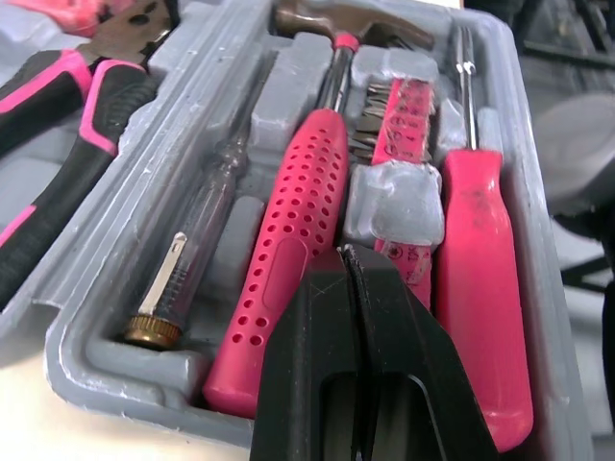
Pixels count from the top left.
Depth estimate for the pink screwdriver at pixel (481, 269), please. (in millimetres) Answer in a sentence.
Looking through the camera, the pink screwdriver at pixel (481, 269) is about 99 mm away.

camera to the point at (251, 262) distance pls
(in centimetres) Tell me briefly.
The point at (251, 262) sits 9.7 cm from the camera.

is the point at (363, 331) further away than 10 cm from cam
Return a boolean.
False

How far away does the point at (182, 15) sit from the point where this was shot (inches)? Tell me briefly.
The depth of the point at (182, 15) is 6.3 in.

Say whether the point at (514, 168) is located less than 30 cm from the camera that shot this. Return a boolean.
True

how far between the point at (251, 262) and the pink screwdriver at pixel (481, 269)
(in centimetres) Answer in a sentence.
The 3D distance between the point at (251, 262) and the pink screwdriver at pixel (481, 269) comes to 6.0 cm.

